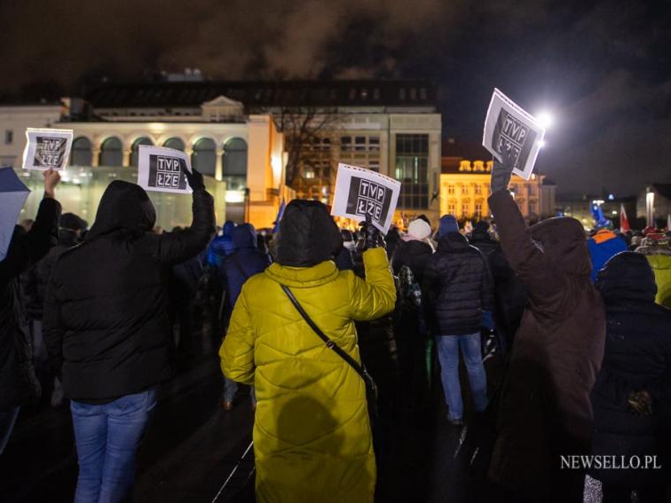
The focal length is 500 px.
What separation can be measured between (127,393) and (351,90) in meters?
68.9

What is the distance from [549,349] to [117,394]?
2.47m

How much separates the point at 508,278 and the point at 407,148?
57.7 meters

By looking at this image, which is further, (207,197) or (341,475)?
(207,197)

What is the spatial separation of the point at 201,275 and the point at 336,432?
23.5 ft

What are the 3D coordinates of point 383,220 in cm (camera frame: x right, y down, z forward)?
(44, -28, 456)

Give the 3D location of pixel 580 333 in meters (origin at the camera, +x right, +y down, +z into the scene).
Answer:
(1.41, 0.47, 2.93)

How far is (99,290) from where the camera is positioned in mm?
2729

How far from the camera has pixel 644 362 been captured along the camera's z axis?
2970mm

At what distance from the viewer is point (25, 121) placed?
2012 inches

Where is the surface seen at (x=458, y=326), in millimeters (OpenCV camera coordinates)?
(1339, 813, 5499)

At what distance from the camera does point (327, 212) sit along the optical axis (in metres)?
2.50

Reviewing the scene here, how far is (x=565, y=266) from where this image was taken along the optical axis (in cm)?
298

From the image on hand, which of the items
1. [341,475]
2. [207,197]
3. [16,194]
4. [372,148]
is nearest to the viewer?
[341,475]

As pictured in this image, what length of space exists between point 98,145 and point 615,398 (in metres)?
48.3

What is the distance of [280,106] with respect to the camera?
6309 centimetres

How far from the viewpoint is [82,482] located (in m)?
2.85

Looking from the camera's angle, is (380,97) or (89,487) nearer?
(89,487)

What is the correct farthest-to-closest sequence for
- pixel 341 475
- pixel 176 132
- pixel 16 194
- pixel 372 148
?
pixel 372 148 → pixel 176 132 → pixel 16 194 → pixel 341 475

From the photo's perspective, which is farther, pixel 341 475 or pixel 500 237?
pixel 500 237

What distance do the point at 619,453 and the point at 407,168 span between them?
61390 millimetres

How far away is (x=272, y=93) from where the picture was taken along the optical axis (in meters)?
66.4

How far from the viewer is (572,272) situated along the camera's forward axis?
3.00 m
